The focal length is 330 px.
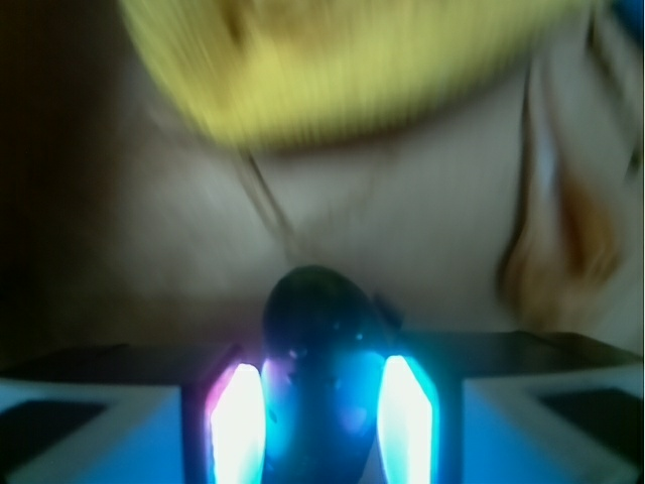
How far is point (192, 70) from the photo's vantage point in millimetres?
67

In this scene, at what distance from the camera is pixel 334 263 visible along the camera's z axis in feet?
0.36

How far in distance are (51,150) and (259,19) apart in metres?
0.08

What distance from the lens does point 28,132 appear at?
97 mm

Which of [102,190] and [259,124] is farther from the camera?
[102,190]

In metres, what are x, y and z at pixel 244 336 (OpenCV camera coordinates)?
(-0.021, 0.031, 0.114)

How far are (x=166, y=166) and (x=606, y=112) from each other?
14.4 cm

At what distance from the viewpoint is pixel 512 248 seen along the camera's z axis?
0.354ft

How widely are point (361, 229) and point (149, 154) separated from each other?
7.2cm

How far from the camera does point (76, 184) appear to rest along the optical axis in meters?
0.10

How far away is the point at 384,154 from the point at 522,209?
49mm

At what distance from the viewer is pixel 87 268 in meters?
0.11

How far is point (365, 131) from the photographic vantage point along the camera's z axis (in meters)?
0.10

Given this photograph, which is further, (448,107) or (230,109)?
(448,107)

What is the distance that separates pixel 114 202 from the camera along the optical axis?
107 millimetres

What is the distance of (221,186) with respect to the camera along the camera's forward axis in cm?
10.6

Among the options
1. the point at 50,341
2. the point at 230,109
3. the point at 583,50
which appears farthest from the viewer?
the point at 50,341

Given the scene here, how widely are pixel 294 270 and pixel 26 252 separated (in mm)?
95

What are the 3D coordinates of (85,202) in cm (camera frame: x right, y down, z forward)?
(-7.4, -1.5, 10.7)

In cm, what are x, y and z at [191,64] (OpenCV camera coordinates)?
(-2.4, -3.8, 6.7)

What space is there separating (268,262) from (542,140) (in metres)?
0.10

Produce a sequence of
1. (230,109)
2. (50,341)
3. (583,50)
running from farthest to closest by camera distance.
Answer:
1. (50,341)
2. (583,50)
3. (230,109)

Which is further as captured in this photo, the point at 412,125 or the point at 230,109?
the point at 412,125
